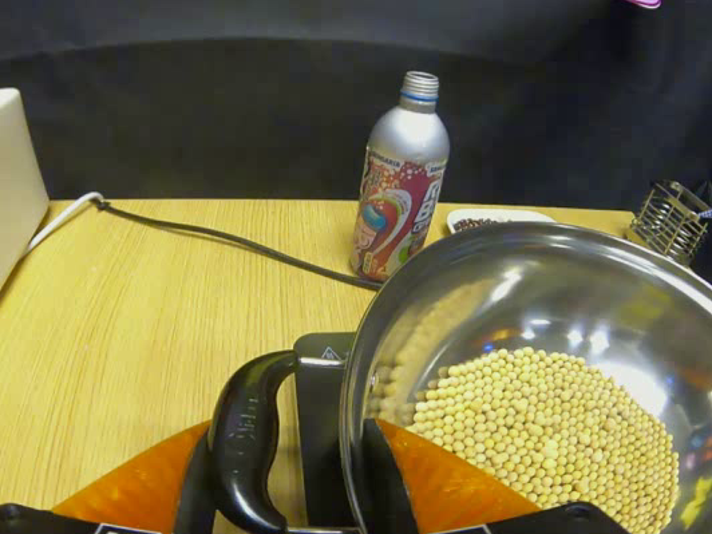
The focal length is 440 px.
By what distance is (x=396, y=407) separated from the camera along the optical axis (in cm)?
19.6

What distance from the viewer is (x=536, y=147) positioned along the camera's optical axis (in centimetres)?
60.4

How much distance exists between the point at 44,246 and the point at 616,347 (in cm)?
47.7

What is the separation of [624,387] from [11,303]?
0.448 meters

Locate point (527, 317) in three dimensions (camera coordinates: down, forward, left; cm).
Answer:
(3.5, 24.5, -10.5)

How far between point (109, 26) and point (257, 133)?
249 mm

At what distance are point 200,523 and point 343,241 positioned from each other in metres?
0.324

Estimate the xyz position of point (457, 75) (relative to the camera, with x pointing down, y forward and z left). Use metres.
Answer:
(-0.294, 0.523, -0.145)

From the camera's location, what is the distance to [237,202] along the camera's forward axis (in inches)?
16.59

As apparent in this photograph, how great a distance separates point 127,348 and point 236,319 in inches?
3.24

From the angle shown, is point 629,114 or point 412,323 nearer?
point 412,323

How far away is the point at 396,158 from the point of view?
28.0cm

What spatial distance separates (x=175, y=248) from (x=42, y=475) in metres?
0.244

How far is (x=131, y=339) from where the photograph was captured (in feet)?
0.863

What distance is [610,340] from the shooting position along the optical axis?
0.238 meters

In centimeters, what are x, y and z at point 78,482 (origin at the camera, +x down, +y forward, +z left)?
(13.5, 16.7, 14.4)

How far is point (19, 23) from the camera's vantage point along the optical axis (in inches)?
12.10

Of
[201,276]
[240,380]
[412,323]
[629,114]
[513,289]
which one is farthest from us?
[629,114]

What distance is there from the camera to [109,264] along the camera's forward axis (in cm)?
32.1

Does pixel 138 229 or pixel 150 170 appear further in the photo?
pixel 150 170

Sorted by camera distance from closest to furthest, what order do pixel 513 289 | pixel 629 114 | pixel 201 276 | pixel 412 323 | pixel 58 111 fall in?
pixel 412 323 < pixel 513 289 < pixel 201 276 < pixel 58 111 < pixel 629 114

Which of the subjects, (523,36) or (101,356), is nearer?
(101,356)

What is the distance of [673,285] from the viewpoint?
222mm
